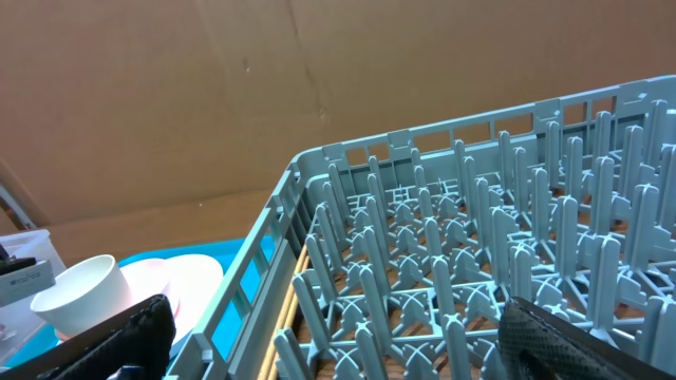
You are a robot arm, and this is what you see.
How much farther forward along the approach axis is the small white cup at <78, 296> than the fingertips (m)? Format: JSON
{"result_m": 0.169}
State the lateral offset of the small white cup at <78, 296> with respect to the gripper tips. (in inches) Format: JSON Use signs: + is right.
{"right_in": -9.3}
